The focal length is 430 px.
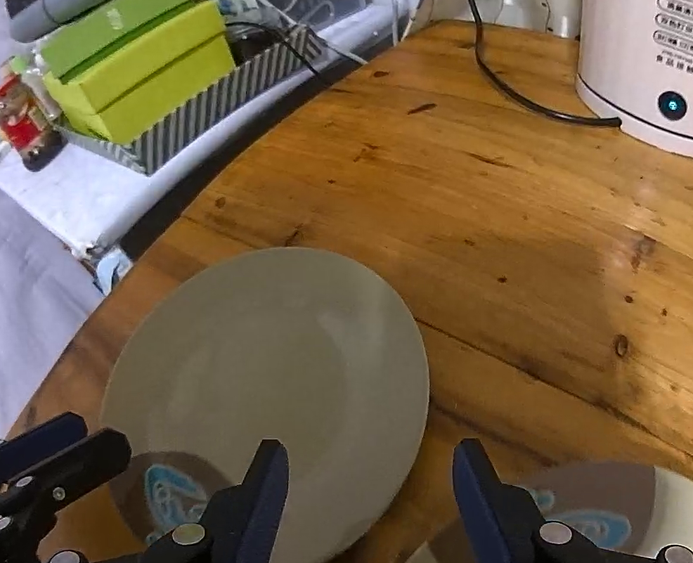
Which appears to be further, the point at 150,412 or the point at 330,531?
the point at 150,412

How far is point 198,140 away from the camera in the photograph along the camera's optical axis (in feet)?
1.172

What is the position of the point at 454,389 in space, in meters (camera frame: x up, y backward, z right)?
(-0.043, -0.164, 0.043)

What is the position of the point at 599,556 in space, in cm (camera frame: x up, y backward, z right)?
(-4.5, -5.2, 4.3)

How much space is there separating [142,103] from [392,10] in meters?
0.348

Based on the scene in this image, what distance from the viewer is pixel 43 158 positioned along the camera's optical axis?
1.504 feet

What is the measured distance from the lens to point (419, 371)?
150 mm

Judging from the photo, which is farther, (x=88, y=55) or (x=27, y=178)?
(x=27, y=178)

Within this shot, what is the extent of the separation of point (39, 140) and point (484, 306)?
1.887 feet

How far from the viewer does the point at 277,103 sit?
40.8cm

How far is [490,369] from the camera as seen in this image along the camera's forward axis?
16.6 cm

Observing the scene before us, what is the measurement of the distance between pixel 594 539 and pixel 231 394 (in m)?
0.152

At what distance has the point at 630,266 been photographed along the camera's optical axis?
0.589 ft

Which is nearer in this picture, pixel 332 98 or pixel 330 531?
pixel 330 531

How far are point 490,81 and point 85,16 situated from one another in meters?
0.366

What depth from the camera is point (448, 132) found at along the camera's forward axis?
272mm

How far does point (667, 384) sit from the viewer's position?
141 mm

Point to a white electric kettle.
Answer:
[691,23]
